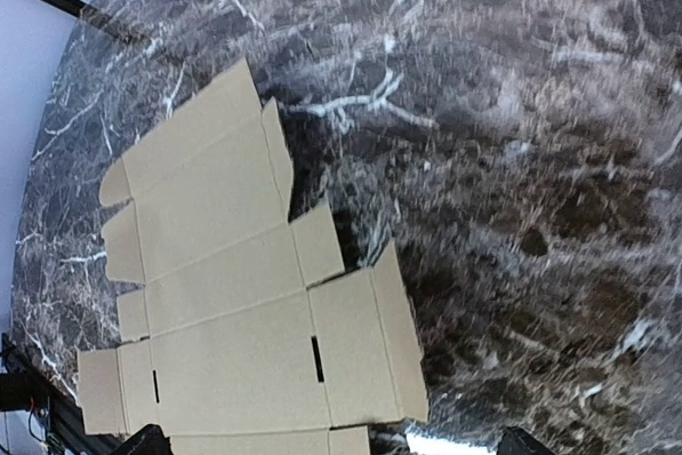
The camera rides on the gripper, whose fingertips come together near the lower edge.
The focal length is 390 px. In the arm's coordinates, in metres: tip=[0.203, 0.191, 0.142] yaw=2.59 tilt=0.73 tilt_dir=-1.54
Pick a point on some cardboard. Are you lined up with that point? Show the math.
Cardboard: pixel (264, 354)
Where the gripper would land if it went straight down: (439, 376)
Offset right in the picture ≈ -0.123 m
Offset up in the picture ≈ 0.009 m
Picture right, in the arm's axes = (cos(yaw), sin(yaw)) = (cos(2.59), sin(2.59)) = (-0.852, 0.524)
Picture up, in the arm's axes = (-sin(yaw), cos(yaw)) = (-0.524, -0.852)
Move = offset right × picture right + offset up × picture up = -0.123 × (-0.852, 0.524) + 0.009 × (-0.524, -0.852) = (0.100, -0.072) m
Goal = tip + move = (0.203, 0.191) + (0.100, -0.072) = (0.303, 0.119) m
Distance to move = √(0.100² + (-0.072)²) = 0.123 m
Lined up (within 0.02 m)? 0.123 ≥ 0.02, so no
